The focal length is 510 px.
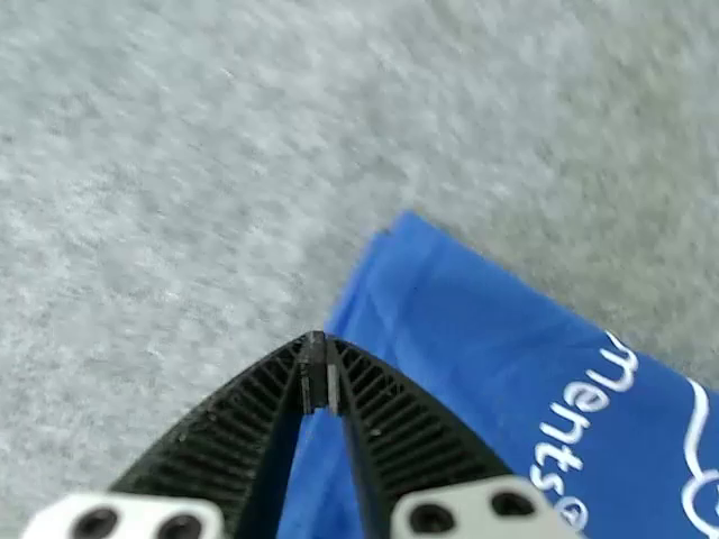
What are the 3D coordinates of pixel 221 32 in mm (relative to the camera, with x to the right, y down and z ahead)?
(-39, -72, 161)

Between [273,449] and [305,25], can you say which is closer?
[273,449]

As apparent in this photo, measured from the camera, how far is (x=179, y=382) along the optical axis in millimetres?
172

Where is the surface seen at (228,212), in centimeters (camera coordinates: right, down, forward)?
(-3.8, -1.6, 16.7)

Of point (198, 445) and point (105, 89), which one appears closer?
point (198, 445)

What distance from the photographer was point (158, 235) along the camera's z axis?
0.549 ft

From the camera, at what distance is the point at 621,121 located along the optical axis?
0.545 feet

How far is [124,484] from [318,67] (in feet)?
0.424

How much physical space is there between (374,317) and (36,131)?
12.4 cm

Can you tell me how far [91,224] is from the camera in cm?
16.7

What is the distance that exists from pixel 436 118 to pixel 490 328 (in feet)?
0.230

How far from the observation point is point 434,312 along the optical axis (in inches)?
6.54

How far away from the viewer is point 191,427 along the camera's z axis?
95 mm

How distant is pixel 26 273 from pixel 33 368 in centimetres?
3.2

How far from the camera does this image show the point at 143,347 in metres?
0.171

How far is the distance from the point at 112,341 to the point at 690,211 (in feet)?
0.641

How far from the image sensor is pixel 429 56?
163 mm

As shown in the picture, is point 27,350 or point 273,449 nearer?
point 273,449

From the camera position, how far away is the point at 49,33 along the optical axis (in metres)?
0.161

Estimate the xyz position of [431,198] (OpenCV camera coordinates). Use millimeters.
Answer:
(28, -21, 167)

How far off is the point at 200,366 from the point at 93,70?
0.101 meters
